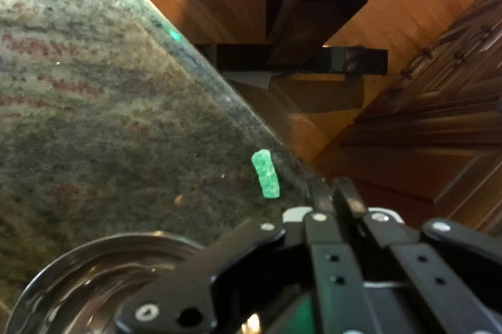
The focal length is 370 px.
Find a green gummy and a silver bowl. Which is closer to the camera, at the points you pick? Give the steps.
Green gummy: at (261, 158), depth ≈ 23.0 cm
Silver bowl: at (89, 272), depth ≈ 18.4 cm
Depths: 18.4 < 23.0
Closer to the camera: silver bowl
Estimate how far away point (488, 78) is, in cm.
56.0
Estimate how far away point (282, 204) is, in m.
0.238
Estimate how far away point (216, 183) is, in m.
0.233
